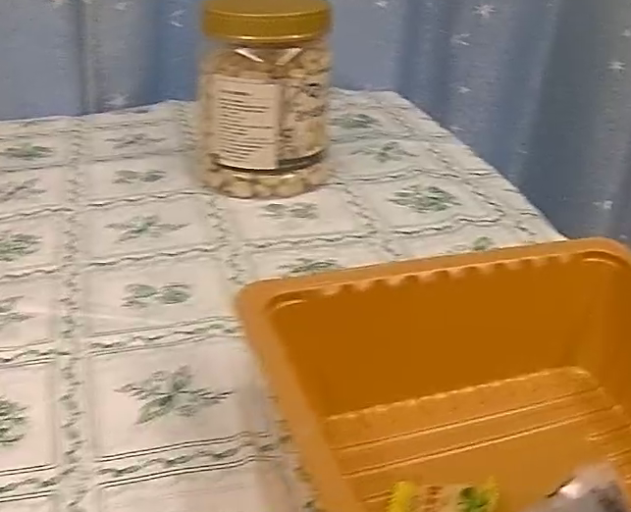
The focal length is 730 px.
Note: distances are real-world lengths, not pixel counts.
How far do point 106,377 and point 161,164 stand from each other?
0.883 ft

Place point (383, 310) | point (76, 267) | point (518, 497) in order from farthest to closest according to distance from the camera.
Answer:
point (76, 267)
point (383, 310)
point (518, 497)

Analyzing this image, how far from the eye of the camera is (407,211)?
0.522 meters

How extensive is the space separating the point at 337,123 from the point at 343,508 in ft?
1.650

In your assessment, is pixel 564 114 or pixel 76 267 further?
pixel 564 114

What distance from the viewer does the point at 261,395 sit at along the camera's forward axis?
34.9 cm

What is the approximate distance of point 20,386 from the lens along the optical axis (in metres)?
0.345

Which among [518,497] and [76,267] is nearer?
[518,497]

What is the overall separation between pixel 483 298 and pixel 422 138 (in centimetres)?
33.6

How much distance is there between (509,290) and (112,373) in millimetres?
203

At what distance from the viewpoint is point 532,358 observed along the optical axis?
368mm

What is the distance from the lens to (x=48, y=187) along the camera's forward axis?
54.2cm

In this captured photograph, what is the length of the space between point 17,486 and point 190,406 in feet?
0.301

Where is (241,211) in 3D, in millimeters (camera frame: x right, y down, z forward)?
(-52, -32, 513)

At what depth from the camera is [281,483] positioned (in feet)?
0.992

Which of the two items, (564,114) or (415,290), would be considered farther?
(564,114)

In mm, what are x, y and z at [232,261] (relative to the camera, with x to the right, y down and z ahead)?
(-52, 3, 454)

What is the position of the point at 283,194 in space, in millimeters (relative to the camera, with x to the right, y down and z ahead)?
(-24, -45, 536)

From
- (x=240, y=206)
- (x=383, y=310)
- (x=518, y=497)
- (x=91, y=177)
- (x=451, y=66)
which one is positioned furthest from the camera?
(x=451, y=66)

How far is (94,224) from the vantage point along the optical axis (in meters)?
0.493

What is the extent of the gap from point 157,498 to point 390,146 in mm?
405

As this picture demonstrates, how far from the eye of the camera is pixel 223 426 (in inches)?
13.02

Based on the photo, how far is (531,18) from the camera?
87.6cm
